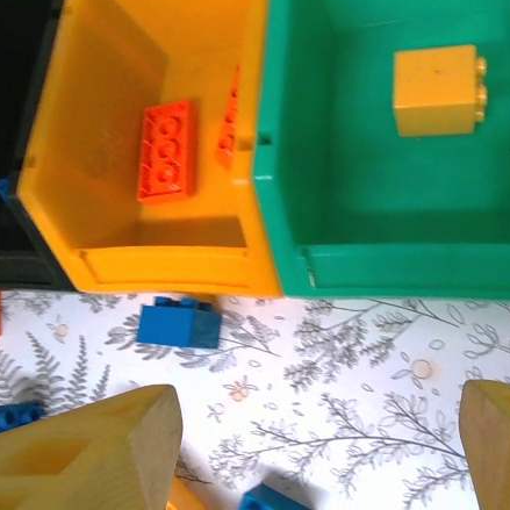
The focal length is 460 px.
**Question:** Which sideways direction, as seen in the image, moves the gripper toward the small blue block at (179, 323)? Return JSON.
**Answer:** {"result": "left"}

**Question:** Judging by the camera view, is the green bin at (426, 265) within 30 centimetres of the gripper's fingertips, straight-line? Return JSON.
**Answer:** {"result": true}

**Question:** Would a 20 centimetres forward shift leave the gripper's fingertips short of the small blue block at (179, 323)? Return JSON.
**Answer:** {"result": false}

